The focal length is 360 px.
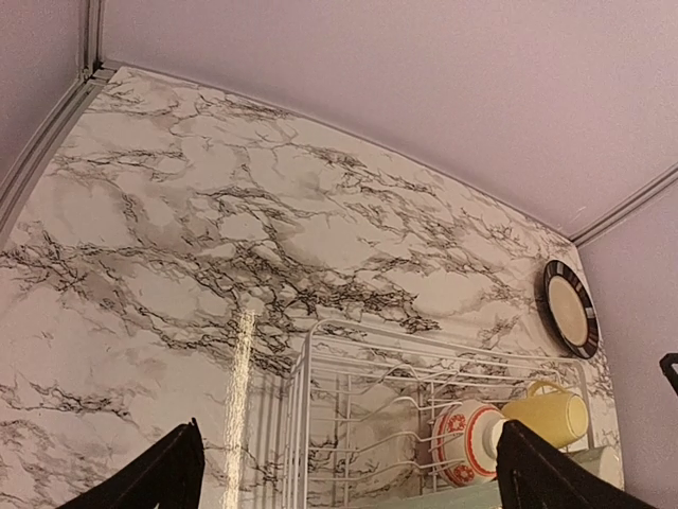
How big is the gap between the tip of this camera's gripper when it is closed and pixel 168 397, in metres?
0.263

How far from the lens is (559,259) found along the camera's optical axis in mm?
754

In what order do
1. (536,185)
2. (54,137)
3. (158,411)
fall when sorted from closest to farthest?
(158,411) < (54,137) < (536,185)

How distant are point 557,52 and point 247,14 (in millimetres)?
485

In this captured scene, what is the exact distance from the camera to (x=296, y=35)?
45.0 centimetres

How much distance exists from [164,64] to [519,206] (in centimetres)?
77.3

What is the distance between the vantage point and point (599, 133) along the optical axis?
566mm

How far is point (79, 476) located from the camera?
21.1 cm

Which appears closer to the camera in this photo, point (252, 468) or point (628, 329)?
point (252, 468)

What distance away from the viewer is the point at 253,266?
39.1cm

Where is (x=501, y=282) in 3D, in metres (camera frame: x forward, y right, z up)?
(0.593, 0.276, -0.037)

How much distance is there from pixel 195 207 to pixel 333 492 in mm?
347

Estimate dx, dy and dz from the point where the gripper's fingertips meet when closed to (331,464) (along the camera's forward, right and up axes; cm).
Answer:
(23.1, -1.6, -15.3)

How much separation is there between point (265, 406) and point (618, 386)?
2.651 feet

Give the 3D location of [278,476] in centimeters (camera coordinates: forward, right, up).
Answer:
(29.5, -6.5, -20.5)

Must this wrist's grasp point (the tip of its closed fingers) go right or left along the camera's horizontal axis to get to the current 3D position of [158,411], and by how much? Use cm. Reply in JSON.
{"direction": "left", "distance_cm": 17.1}

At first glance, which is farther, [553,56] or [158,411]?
[553,56]

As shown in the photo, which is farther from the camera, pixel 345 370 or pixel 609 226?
pixel 609 226

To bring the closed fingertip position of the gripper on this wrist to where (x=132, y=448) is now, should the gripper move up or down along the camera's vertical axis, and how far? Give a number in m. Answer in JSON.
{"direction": "down", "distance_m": 0.111}

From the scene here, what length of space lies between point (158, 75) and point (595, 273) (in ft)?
3.506

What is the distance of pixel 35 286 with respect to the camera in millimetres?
262

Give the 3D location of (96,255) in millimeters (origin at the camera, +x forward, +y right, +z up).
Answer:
(310, -258, 7)

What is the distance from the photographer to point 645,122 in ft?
1.708

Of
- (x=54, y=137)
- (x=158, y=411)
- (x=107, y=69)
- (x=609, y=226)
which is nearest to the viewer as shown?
(x=158, y=411)

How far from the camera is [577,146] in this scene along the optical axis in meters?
0.603

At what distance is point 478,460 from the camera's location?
32.0cm

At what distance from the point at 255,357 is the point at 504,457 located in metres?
0.295
